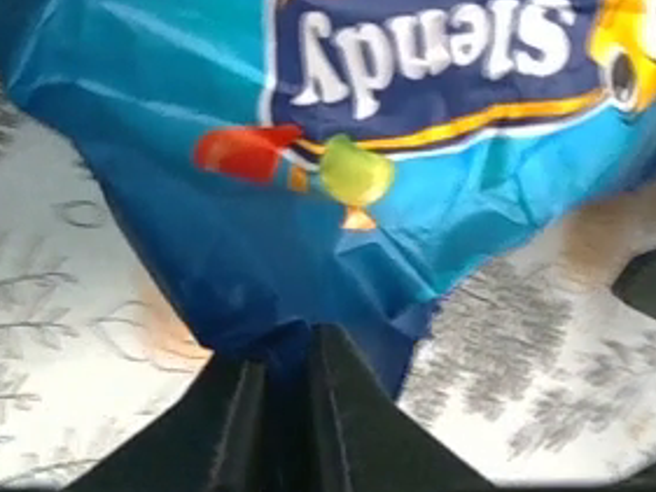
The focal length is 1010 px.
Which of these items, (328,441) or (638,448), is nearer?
(328,441)

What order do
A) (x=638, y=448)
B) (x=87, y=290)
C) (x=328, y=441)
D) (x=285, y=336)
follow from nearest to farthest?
1. (x=328, y=441)
2. (x=285, y=336)
3. (x=87, y=290)
4. (x=638, y=448)

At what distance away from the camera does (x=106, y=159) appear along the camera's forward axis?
0.136 m

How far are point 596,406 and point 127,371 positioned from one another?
20.4cm

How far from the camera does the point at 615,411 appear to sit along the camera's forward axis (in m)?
0.355

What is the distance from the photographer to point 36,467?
0.178 meters

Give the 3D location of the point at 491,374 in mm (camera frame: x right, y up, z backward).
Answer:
(45, -36, -283)

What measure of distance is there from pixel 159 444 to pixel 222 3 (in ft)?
0.218

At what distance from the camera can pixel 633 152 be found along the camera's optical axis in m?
0.208

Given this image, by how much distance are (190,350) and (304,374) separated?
6.6 cm

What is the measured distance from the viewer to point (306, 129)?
0.152 meters

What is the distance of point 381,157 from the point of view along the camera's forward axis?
163 millimetres

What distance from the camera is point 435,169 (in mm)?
171

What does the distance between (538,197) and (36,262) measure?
92 millimetres

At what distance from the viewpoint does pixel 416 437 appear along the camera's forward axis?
0.320 feet

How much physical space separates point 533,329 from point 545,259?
0.022m

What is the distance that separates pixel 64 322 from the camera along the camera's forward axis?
172mm

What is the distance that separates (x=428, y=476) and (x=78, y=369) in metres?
0.105

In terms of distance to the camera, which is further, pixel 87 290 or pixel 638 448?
pixel 638 448

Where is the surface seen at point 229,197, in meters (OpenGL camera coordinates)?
(-0.014, 0.007, -0.146)

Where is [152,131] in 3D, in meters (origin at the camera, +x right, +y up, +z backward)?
(-0.024, 0.016, -0.138)

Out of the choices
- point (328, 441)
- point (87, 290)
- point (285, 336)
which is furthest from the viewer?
point (87, 290)
